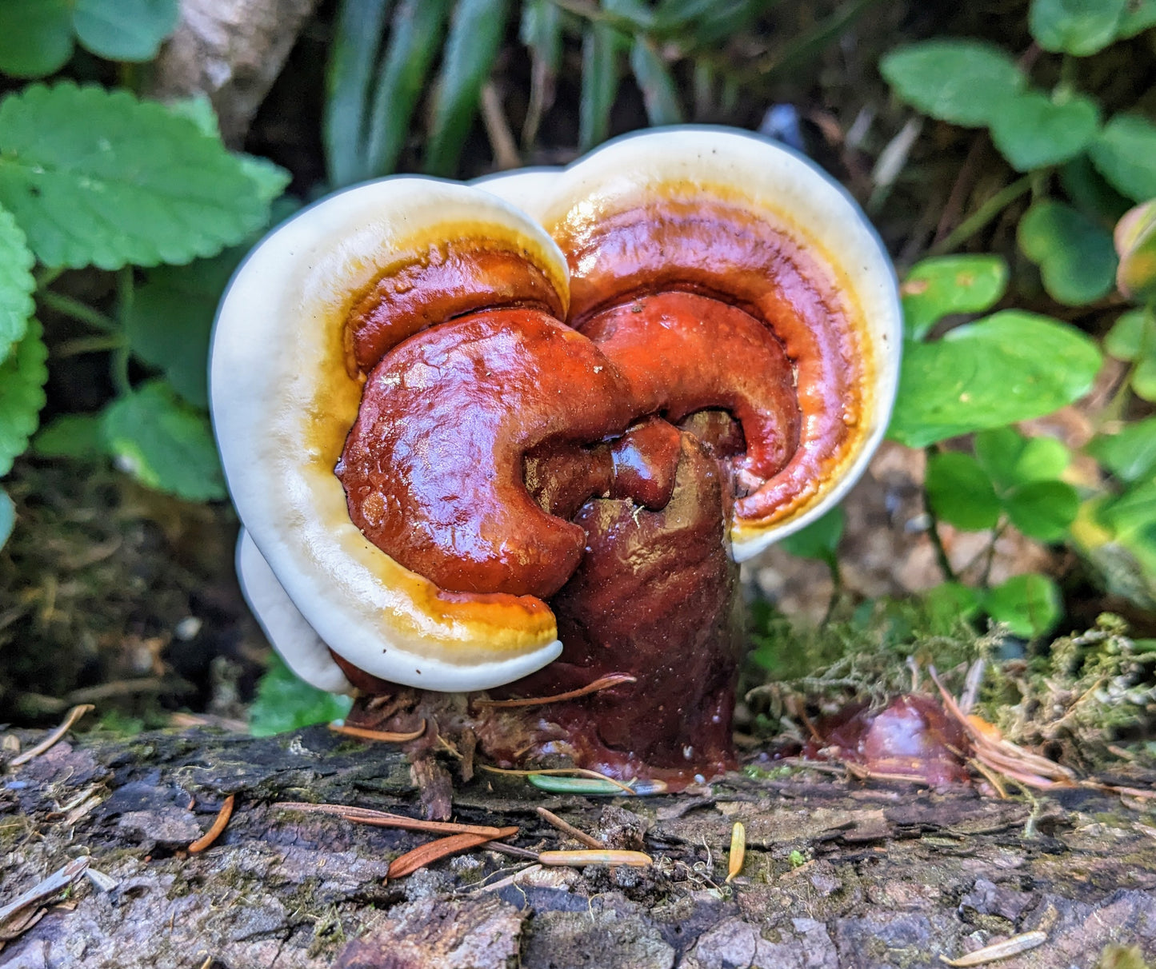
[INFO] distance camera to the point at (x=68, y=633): 8 inches
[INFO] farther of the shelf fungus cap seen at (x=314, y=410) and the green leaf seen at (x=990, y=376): The green leaf
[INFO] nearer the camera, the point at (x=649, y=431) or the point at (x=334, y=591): The point at (x=334, y=591)
